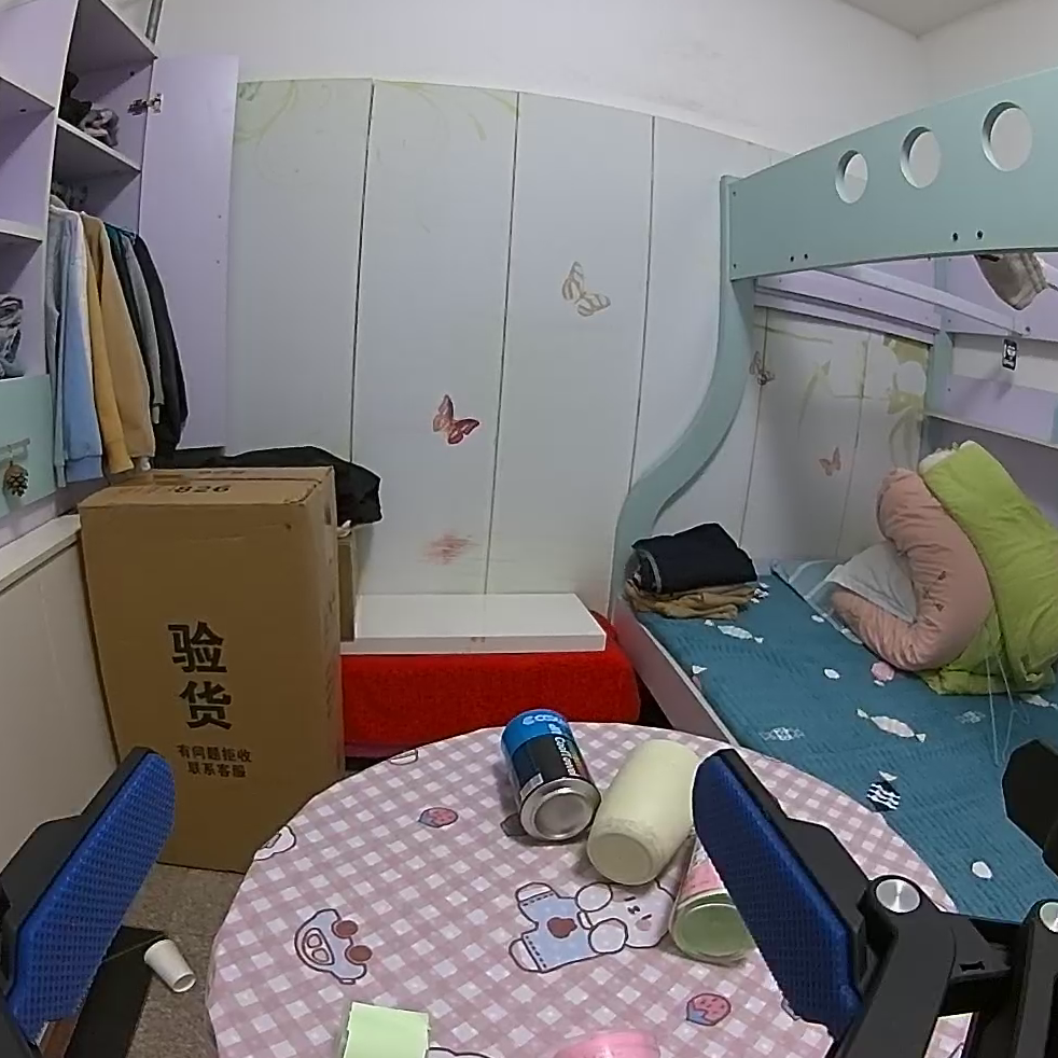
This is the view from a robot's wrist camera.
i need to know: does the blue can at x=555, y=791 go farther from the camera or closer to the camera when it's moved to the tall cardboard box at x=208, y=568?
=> Farther.
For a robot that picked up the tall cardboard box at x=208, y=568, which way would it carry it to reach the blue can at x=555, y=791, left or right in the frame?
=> Right.
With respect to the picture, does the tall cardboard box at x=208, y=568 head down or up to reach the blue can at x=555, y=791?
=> Down.
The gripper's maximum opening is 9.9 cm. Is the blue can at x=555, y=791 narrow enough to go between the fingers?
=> Yep.
